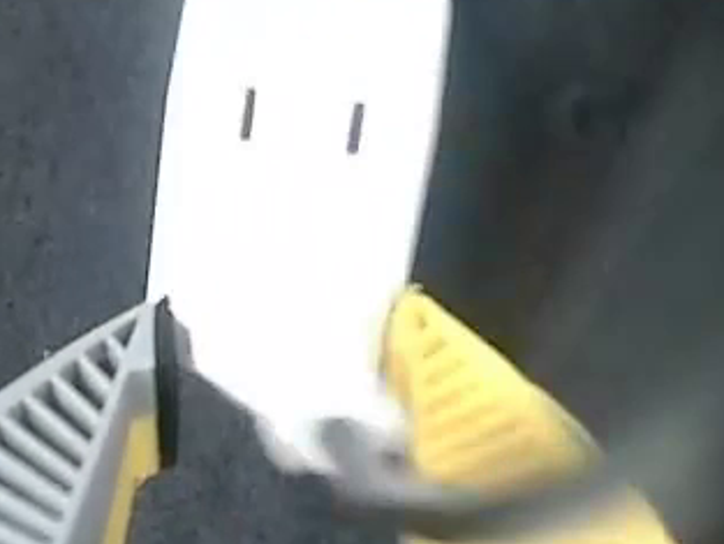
> Could you estimate how far the white outlet socket at pixel (x=304, y=177) is from the camera, in inches? Tell me briefly.
The camera is 4.4 inches from the white outlet socket at pixel (x=304, y=177).
> How far is the point at (x=665, y=501) from where the picture was taken, in inches? Tell me briefly.
5.4 inches.
> How far does the white outlet socket at pixel (x=304, y=177) sit from the point at (x=530, y=524), in inches? Tell me briefly.
The distance is about 1.6 inches.
> depth from camera for the point at (x=355, y=373)
Measure in inches. Tell me briefly.
The camera is 4.5 inches from the point at (x=355, y=373).
> Depth estimate for the point at (x=28, y=274), please. Measure in inches. Tell me briefly.
Roughly 5.6 inches.
